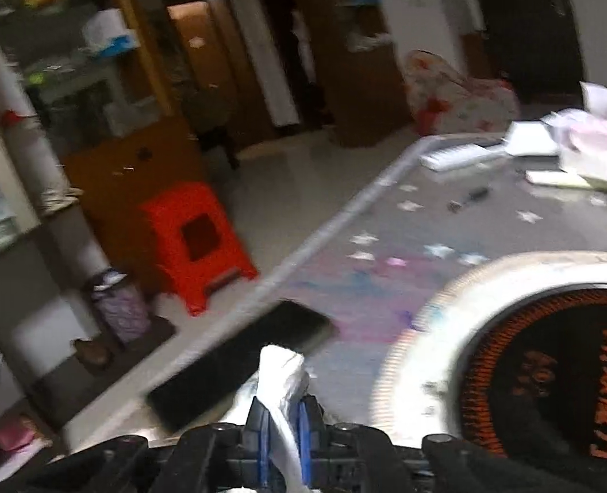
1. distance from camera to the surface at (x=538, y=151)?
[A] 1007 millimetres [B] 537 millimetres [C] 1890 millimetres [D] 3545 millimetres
[B] 537 millimetres
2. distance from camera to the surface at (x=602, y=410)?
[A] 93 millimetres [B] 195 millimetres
[B] 195 millimetres
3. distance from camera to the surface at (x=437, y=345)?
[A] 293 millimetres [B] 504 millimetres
[A] 293 millimetres
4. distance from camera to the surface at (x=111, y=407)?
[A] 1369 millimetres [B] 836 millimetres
[A] 1369 millimetres
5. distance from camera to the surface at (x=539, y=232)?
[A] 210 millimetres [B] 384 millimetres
[B] 384 millimetres
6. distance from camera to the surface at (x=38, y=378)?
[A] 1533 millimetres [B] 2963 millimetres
[A] 1533 millimetres
